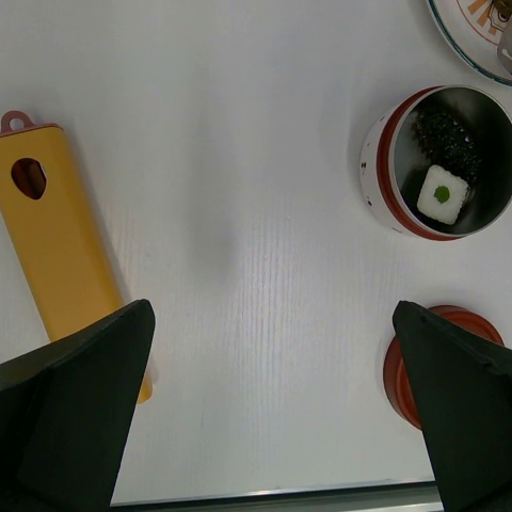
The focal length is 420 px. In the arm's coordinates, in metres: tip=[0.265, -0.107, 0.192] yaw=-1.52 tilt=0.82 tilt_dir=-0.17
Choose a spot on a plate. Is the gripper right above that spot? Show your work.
Plate: pixel (470, 26)
Spot straight below the gripper: (225, 268)
Error right in the image ~ 0.203 m
Error up in the image ~ 0.205 m
Image right, in the arm's axes = (cos(yaw), sin(yaw)) = (cos(-1.52), sin(-1.52)) = (0.051, -0.999)
Image up, in the arm's axes = (-sin(yaw), cos(yaw)) = (0.999, 0.051)
Move = error right * image right + error up * image up = 0.203 * (0.051, -0.999) + 0.205 * (0.999, 0.051) = (0.215, -0.192) m
Goal = tip + move = (0.265, -0.107) + (0.215, -0.192) = (0.480, -0.299) m
Distance to move = sqrt(0.215**2 + (-0.192)**2) = 0.288 m
Lined up (within 0.02 m)? 0.288 >= 0.02, so no
